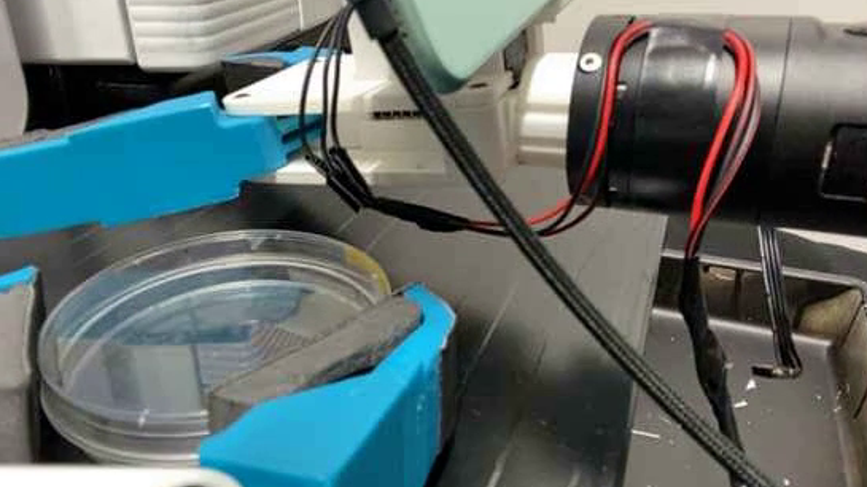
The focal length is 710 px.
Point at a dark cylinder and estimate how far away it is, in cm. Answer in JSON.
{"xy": [837, 80], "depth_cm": 16.1}
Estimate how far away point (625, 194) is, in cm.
19.1
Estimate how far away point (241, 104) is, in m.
0.223
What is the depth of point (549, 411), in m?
0.182
